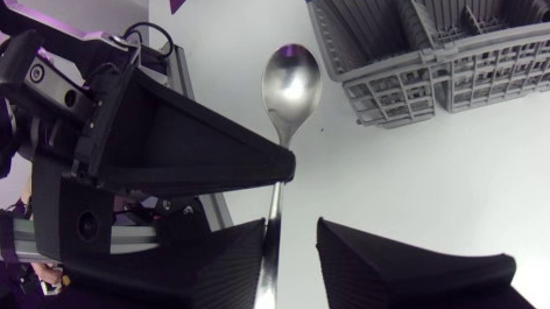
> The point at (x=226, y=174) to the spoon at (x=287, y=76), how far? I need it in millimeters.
49 mm or so.
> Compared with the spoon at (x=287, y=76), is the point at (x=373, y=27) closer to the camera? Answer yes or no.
No.
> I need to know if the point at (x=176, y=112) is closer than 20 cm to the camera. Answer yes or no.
Yes.
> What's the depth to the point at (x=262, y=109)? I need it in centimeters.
That's 31.6 cm.
